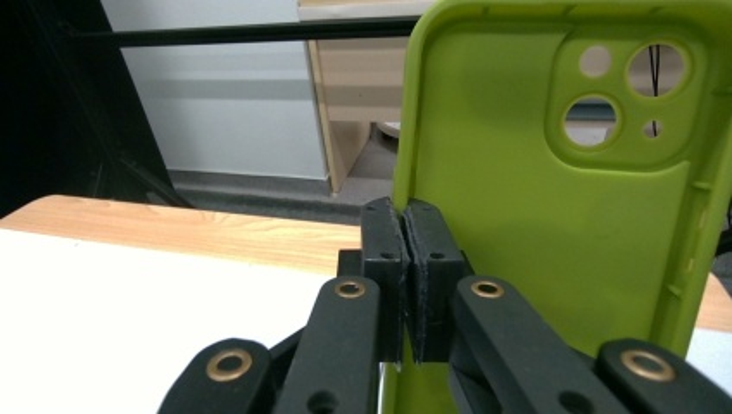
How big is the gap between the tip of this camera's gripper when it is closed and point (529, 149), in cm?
5.1

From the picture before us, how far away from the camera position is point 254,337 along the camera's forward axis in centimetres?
28.0

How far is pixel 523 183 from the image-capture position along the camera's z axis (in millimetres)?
123

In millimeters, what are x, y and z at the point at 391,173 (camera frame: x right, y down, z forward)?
(119, -153, 1732)

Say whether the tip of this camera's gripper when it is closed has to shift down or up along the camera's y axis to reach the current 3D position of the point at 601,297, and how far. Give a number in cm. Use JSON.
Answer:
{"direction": "down", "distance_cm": 2.4}

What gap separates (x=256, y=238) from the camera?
41.2cm

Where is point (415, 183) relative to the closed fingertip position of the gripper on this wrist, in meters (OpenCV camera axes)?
(0.008, -0.014, 0.015)

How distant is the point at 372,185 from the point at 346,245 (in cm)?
127.0

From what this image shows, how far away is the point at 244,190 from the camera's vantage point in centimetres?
169.3

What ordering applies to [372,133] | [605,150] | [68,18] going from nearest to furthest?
[605,150] → [68,18] → [372,133]

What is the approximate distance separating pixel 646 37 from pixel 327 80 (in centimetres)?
130.9

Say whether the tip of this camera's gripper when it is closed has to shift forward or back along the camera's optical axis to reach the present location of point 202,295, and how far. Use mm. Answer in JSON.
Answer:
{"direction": "forward", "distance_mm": 207}

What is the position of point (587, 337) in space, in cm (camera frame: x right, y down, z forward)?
(7.8, 4.6, 13.0)

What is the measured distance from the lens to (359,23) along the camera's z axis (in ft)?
2.902

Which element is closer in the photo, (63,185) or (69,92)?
(69,92)

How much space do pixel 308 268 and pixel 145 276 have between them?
149mm

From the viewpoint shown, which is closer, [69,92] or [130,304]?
[130,304]

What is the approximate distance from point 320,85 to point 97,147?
81.2cm

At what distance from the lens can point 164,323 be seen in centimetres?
29.8

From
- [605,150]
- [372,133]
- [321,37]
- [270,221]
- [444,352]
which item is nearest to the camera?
[444,352]

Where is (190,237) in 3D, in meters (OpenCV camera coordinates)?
(-0.198, 0.035, 0.425)

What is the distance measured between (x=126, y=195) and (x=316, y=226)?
1.341 metres

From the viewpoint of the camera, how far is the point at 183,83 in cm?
145.2

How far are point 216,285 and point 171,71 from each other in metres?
1.398

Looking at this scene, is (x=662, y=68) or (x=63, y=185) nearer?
(x=662, y=68)

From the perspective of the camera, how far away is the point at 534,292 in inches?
5.10

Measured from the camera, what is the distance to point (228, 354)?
5.6 centimetres
